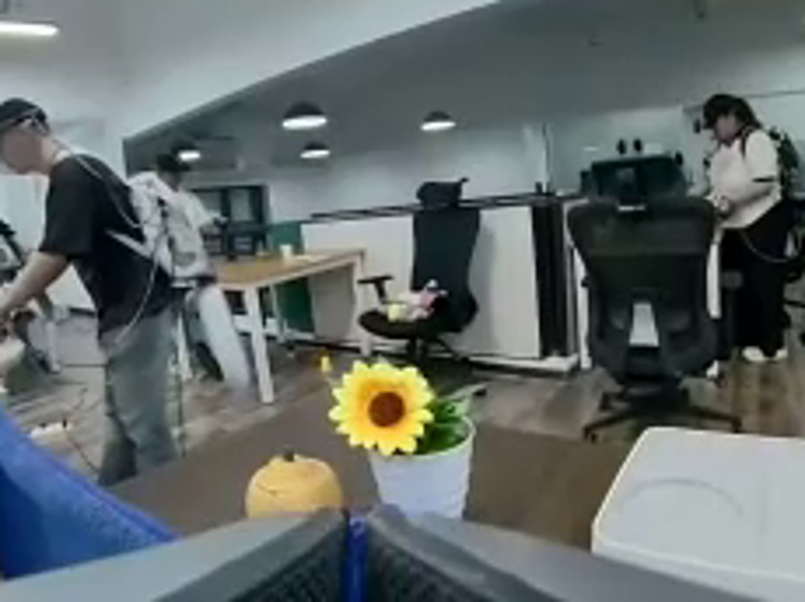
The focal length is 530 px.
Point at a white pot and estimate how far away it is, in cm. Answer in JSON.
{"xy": [418, 484], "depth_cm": 46.2}
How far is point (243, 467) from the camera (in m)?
0.67
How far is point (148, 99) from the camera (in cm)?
489.0
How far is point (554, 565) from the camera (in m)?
0.07
